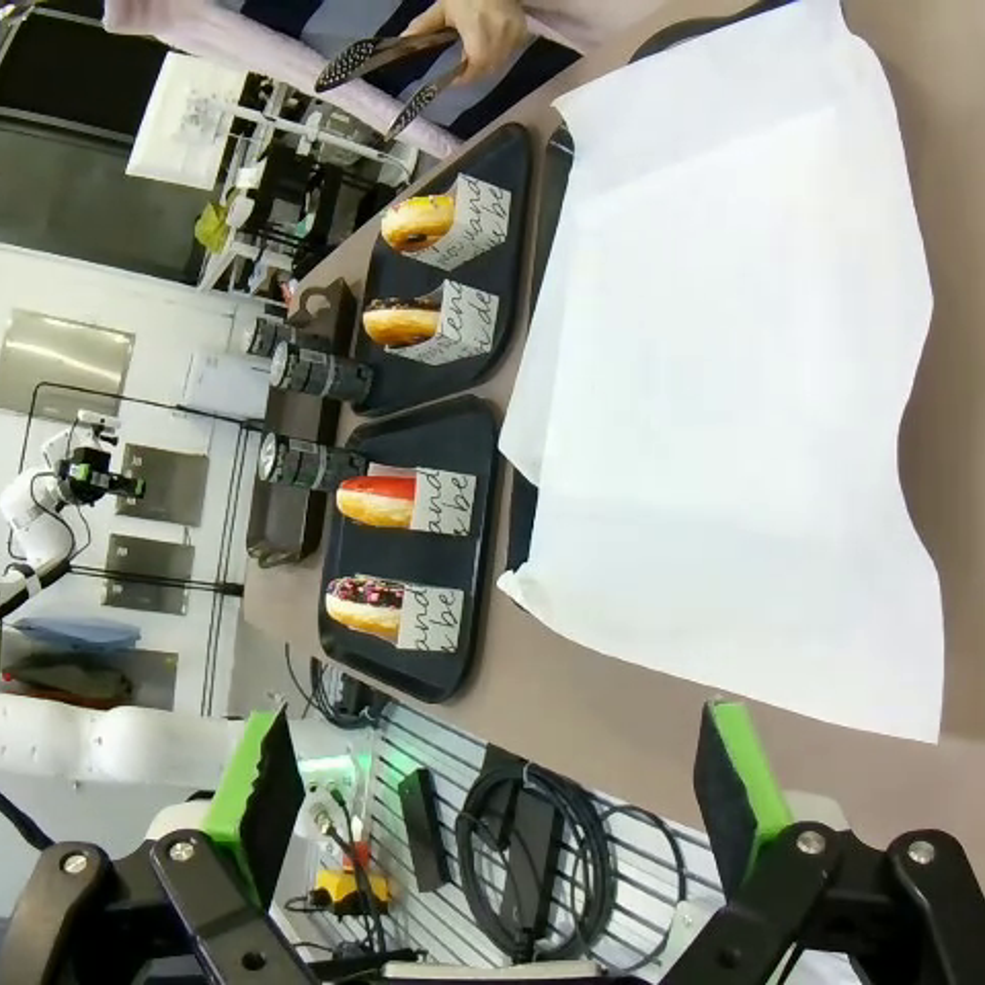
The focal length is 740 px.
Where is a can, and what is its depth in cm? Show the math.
Location: (302, 370)
Edge pixels: (270, 362), (371, 383)
Apparent size = sqrt((371 - 270)**2 + (383 - 362)**2) = 103 px
True size ~ 11.5 cm
Distance from the camera = focal length * true size / apparent size = 740 * 11.5 / 103 = 82.6 cm
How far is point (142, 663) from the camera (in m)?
3.824
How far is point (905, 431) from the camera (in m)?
0.307
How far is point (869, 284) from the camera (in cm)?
31.6
